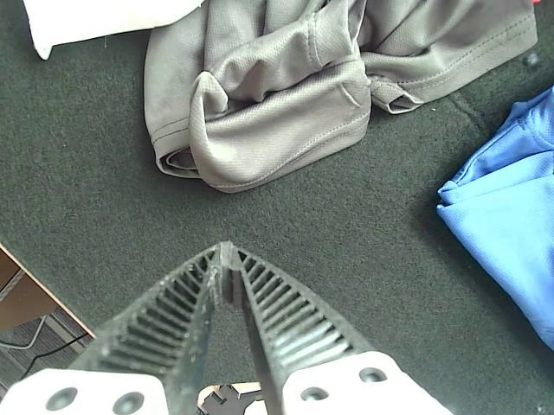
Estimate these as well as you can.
Query: What is the distance between the surface at (x=378, y=167) and the surface at (x=194, y=244), measured point to point?
Result: Straight line: 13.4 cm.
Query: Not the pixel distance, the real one: how far is the surface at (x=402, y=234) from the surface at (x=467, y=262)?
Result: It's about 4.5 cm.
Query: Range to the surface at (x=196, y=91)?
Result: The depth is 18.4 cm.
